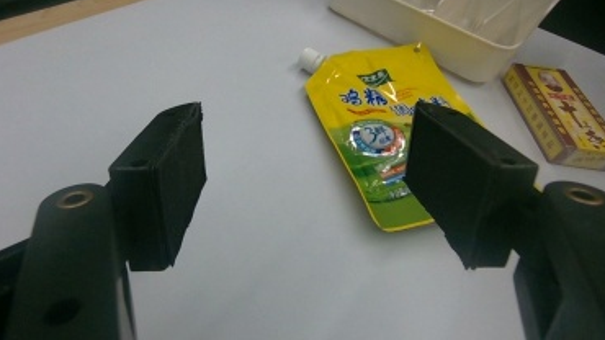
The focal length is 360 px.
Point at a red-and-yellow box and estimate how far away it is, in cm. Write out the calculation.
Location: (564, 115)
Endpoints: (516, 64), (600, 171)
Size in the image = sqrt((600 - 516)**2 + (171 - 64)**2) = 136 px
Physical size ~ 12.6 cm
Distance = focal length * physical size / size in the image = 360 * 12.6 / 136 = 33.4 cm
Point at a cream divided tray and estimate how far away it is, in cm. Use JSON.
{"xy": [460, 53], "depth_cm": 35.7}
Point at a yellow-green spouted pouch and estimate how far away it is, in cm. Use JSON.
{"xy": [383, 139], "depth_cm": 27.5}
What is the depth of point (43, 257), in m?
0.056
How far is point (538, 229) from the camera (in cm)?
6.8
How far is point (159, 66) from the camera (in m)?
0.327
